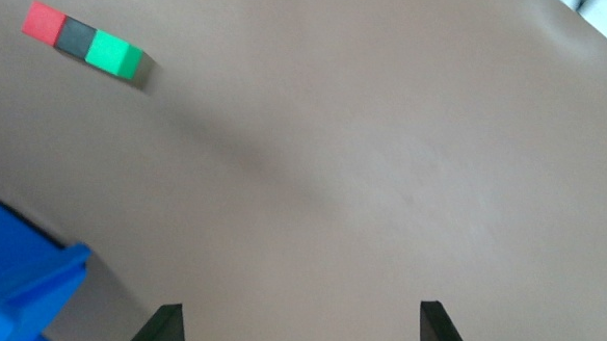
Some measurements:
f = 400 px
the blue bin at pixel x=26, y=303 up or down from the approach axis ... down
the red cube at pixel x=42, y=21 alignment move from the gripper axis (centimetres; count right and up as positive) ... -28.3, 17.6
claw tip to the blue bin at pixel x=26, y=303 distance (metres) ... 0.312
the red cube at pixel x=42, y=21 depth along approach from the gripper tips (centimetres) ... 27.2
